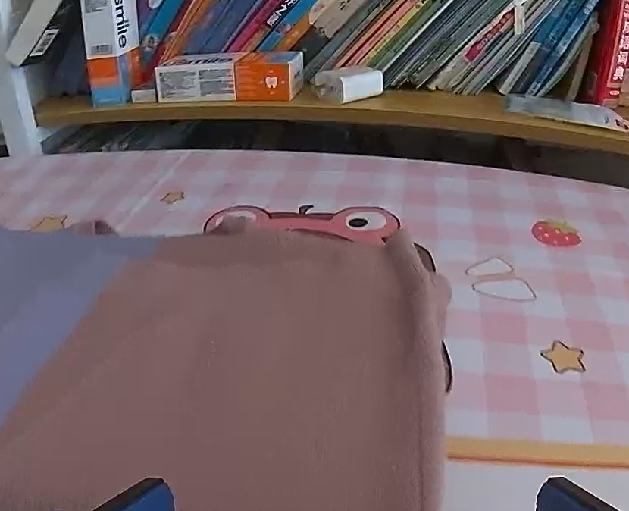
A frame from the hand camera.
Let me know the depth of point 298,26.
About 57 centimeters.

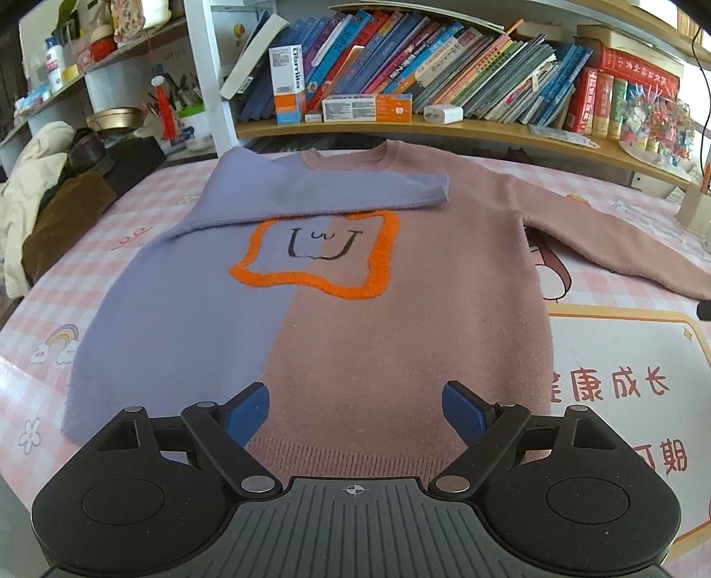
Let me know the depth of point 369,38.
About 42 centimeters.

